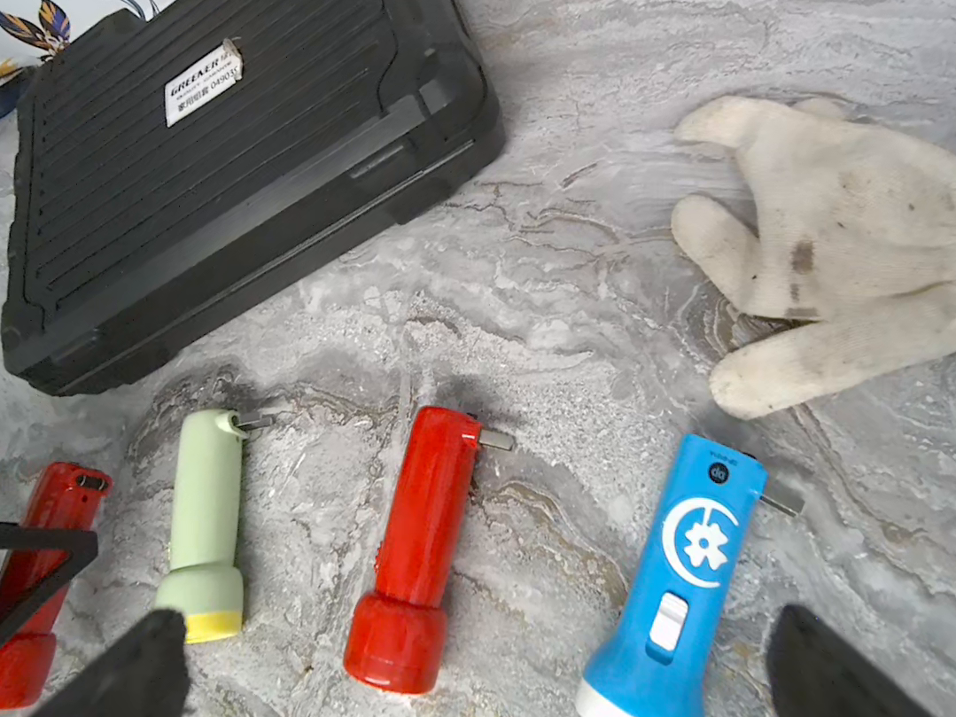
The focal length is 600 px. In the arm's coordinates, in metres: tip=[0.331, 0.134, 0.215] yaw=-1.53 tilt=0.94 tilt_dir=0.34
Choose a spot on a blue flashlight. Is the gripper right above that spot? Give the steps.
Blue flashlight: at (641, 686)
Going straight down, the gripper lands at: (641, 611)
Gap right in the picture ≈ -0.002 m
Gap up in the picture ≈ -0.024 m
Picture right, in the arm's axes = (cos(yaw), sin(yaw)) = (cos(-1.53), sin(-1.53)) = (0.041, -0.999)
Picture up, in the arm's axes = (-sin(yaw), cos(yaw)) = (0.999, 0.041)
Move = gap right × picture right + gap up × picture up = -0.002 × (0.041, -0.999) + (-0.024) × (0.999, 0.041) = (-0.024, 0.001) m
Target = tip + move = (0.331, 0.134) + (-0.024, 0.001) = (0.307, 0.135) m
Distance to move = √((-0.024)² + 0.001²) = 0.024 m
Lined up (within 0.02 m)? 0.024 ≥ 0.02, so no
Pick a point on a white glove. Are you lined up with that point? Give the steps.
White glove: at (919, 251)
Going straight down, the gripper lands at: (641, 611)
Gap right in the picture ≈ 0.132 m
Gap up in the picture ≈ 0.137 m
Picture right, in the arm's axes = (cos(yaw), sin(yaw)) = (cos(-1.53), sin(-1.53)) = (0.041, -0.999)
Picture up, in the arm's axes = (-sin(yaw), cos(yaw)) = (0.999, 0.041)
Move = gap right × picture right + gap up × picture up = 0.132 × (0.041, -0.999) + 0.137 × (0.999, 0.041) = (0.142, -0.126) m
Target = tip + move = (0.331, 0.134) + (0.142, -0.126) = (0.473, 0.008) m
Distance to move = √(0.142² + (-0.126)²) = 0.190 m
Lined up (within 0.02 m)? 0.190 ≥ 0.02, so no
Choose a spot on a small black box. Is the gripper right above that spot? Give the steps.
Small black box: at (239, 132)
Going straight down, the gripper lands at: (641, 611)
Gap right in the picture ≈ -0.220 m
Gap up in the picture ≈ 0.253 m
Picture right, in the arm's axes = (cos(yaw), sin(yaw)) = (cos(-1.53), sin(-1.53)) = (0.041, -0.999)
Picture up, in the arm's axes = (-sin(yaw), cos(yaw)) = (0.999, 0.041)
Move = gap right × picture right + gap up × picture up = -0.220 × (0.041, -0.999) + 0.253 × (0.999, 0.041) = (0.244, 0.230) m
Target = tip + move = (0.331, 0.134) + (0.244, 0.230) = (0.575, 0.364) m
Distance to move = √(0.244² + 0.230²) = 0.335 m
Lined up (within 0.02 m)? 0.335 ≥ 0.02, so no
